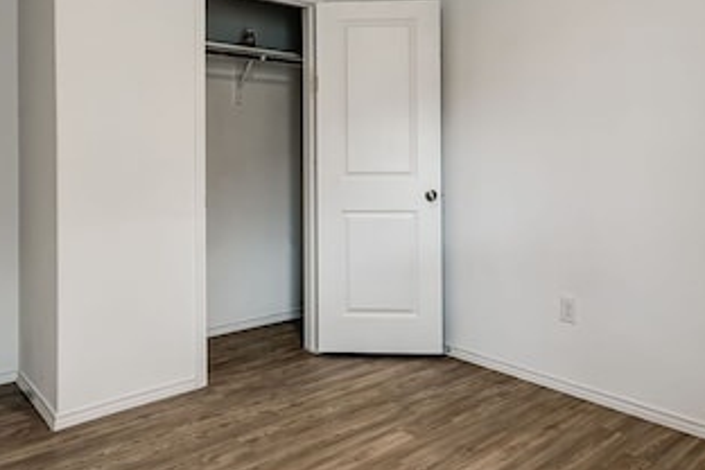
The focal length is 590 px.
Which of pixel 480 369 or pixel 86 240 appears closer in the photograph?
pixel 86 240

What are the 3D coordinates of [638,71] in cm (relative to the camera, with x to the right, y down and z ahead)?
(126, -74, 258)

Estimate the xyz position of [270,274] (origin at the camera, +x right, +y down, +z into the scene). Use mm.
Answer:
(-579, 249, 4188)

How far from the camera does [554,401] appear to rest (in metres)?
2.96

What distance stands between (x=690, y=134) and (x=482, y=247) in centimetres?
120

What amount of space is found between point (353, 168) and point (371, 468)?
164 centimetres

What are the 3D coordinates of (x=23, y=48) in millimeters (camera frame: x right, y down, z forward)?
(-1646, -935, 2811)

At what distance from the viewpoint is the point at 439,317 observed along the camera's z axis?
349 centimetres

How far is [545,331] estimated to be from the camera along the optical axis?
10.1 feet

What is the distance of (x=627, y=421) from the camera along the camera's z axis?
9.03 ft

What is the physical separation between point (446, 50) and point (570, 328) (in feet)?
5.37

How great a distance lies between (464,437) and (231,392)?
3.72 ft

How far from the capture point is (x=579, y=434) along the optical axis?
8.61 feet

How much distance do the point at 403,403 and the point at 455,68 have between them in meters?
1.81

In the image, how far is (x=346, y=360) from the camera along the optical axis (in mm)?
3474

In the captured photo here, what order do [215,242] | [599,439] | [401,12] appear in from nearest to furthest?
[599,439] < [401,12] < [215,242]

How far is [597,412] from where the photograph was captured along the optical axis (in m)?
2.84

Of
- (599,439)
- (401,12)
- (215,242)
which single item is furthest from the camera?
(215,242)

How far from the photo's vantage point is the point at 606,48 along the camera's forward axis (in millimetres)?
2668

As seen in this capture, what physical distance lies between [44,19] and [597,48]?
255 centimetres

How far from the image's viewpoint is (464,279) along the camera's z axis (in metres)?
3.45

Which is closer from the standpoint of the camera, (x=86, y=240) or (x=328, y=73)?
(x=86, y=240)
